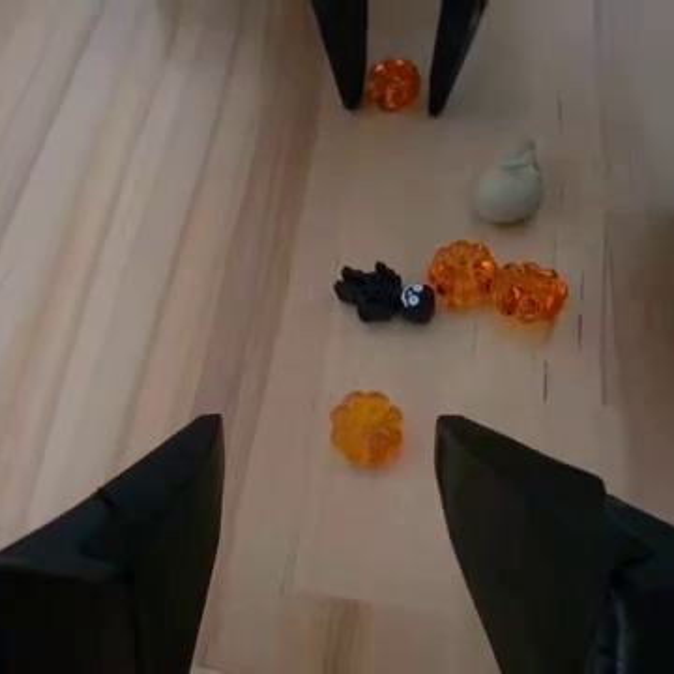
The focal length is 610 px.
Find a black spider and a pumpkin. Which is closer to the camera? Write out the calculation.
Black spider: at (384, 293), depth ~ 20.8 cm
Pumpkin: at (392, 83), depth ~ 25.4 cm
Depths: 20.8 < 25.4
Closer: black spider
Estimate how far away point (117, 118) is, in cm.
30.1
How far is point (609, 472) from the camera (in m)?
0.173
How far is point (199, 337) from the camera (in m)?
0.230
